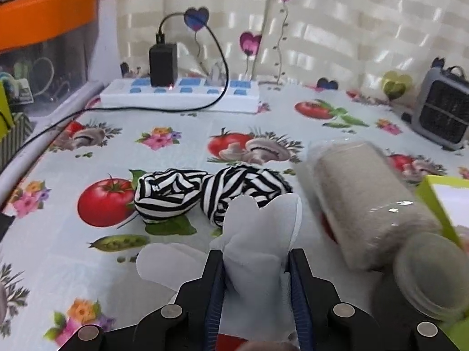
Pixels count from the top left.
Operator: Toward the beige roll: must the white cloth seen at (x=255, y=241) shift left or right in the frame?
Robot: right
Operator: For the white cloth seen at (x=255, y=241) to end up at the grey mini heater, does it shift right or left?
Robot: right
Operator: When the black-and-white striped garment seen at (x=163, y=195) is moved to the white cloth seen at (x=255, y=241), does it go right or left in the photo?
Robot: right
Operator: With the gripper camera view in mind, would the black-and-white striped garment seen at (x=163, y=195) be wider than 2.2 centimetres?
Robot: Yes.
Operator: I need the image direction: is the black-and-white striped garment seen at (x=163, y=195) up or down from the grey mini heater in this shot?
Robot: down
